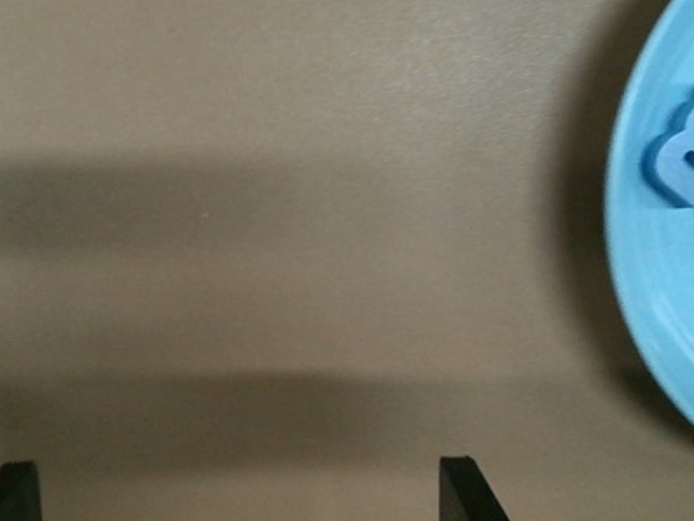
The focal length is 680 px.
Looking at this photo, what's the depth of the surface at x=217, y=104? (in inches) 8.3 inches
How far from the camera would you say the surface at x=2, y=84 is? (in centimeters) 20.4 centimeters
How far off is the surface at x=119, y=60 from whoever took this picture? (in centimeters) 20.6 centimeters
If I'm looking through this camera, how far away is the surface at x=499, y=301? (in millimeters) 231 millimeters
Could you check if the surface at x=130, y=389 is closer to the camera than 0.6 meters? yes
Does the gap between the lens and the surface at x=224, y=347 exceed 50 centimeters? no
